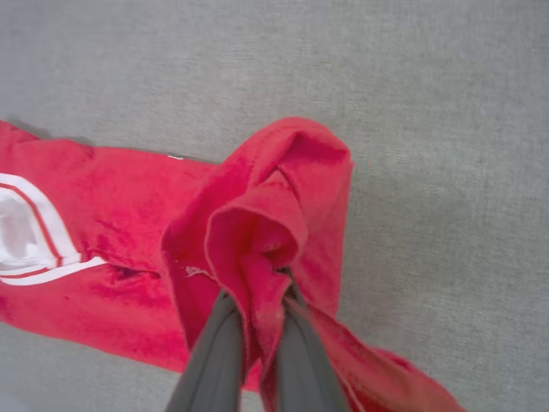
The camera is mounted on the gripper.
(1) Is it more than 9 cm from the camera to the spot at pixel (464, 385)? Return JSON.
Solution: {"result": true}
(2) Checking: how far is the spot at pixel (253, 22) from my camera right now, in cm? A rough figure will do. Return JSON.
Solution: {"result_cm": 21}
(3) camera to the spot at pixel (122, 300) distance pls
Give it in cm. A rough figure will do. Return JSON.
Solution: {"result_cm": 19}
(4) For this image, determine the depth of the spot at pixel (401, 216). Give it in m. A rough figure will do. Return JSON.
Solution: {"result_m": 0.17}
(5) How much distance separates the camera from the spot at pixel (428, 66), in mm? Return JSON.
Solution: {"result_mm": 181}
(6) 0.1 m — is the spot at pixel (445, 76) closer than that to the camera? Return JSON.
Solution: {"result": false}
